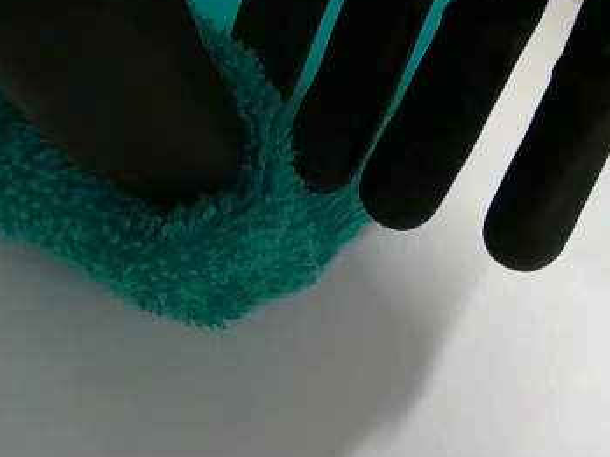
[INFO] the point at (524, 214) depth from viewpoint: 12 centimetres.
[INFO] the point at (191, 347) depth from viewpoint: 14 centimetres.
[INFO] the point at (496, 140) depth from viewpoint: 29 centimetres.
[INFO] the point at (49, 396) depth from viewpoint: 12 centimetres.
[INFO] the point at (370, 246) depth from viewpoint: 20 centimetres.
